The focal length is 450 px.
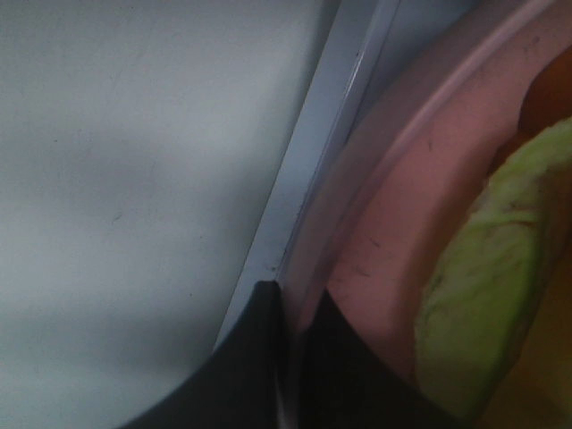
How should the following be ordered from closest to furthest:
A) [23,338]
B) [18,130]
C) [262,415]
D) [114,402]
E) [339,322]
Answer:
[262,415] → [339,322] → [18,130] → [23,338] → [114,402]

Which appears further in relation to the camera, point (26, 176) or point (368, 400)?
point (26, 176)

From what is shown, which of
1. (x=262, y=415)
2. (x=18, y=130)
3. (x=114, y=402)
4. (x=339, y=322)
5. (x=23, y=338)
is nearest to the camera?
(x=262, y=415)

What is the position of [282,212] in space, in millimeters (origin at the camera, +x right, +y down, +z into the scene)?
(-1, 5, 178)

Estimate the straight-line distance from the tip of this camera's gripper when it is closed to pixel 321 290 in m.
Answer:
0.03

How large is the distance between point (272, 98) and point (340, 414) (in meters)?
0.16

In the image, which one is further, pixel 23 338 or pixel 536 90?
pixel 23 338

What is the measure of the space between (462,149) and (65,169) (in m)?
0.14

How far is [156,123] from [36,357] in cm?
11.1

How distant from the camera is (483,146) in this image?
0.11m

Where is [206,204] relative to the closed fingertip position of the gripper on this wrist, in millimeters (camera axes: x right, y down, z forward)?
(-37, -29, 83)

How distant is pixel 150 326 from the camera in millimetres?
208

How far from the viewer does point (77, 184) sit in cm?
17.9

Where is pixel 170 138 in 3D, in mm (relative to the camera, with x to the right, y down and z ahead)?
(-49, -25, 189)

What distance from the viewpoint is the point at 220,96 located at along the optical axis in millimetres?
193

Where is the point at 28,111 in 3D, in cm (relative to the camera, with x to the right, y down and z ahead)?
(-9.5, -3.2, 16.5)

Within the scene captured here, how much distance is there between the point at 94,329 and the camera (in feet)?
0.65

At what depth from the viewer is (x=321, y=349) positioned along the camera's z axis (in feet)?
0.28

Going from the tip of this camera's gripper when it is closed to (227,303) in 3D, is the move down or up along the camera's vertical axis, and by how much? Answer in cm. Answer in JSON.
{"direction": "down", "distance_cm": 2.1}

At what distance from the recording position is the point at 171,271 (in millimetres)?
205

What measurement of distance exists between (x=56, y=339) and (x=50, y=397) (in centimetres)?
2.8

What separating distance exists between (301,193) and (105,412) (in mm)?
141

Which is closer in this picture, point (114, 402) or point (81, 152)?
point (81, 152)

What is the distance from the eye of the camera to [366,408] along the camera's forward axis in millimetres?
63

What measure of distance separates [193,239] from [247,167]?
4.1 cm

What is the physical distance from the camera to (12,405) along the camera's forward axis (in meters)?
0.19

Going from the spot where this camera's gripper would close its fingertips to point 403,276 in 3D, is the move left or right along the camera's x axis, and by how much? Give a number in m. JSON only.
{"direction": "right", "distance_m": 0.031}
